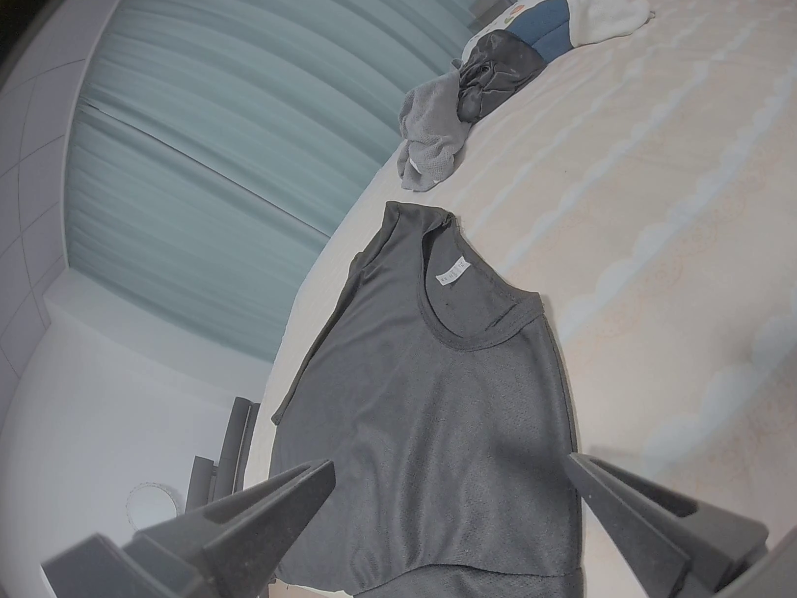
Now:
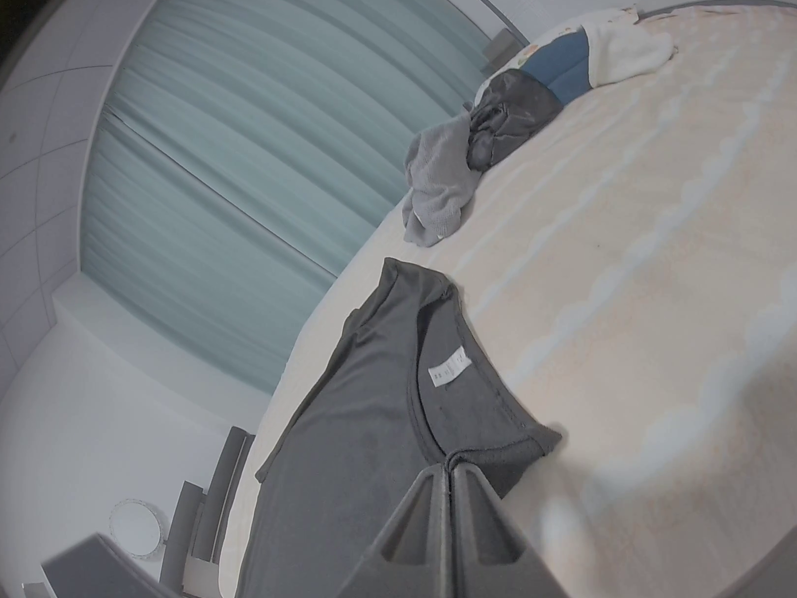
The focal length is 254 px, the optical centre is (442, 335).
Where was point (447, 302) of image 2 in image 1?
[446, 229]
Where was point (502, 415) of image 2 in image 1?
[496, 290]
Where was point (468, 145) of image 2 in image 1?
[459, 99]
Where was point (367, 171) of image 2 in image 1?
[355, 130]
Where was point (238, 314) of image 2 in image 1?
[233, 285]
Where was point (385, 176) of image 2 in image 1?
[373, 134]
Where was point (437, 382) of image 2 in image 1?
[444, 283]
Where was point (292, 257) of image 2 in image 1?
[283, 222]
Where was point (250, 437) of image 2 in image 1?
[255, 404]
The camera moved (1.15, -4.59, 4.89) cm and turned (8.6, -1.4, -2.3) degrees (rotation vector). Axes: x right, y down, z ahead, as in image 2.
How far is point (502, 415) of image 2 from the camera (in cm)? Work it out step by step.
In image 1: (496, 290)
Lens distortion: small
Without the rotation = (496, 290) rotated by (-8.6, 1.4, 2.3) degrees = (503, 331)
Shift in y = 331 − 415 = -84 px
Pixels from centre = 331 − 335 = -4 px
Depth = (focal length × move down − pixels from centre × move ahead) / shift = (254 × (-4.59) − (-4) × 4.89) / (-84) = (-1165.86 − (-19.56)) / (-84) = -1146.3 / (-84) = 13.6 cm
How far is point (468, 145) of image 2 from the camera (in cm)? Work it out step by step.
In image 1: (459, 99)
Lens distortion: too large to triangulate
Depth by eye ≈ 36.9 cm
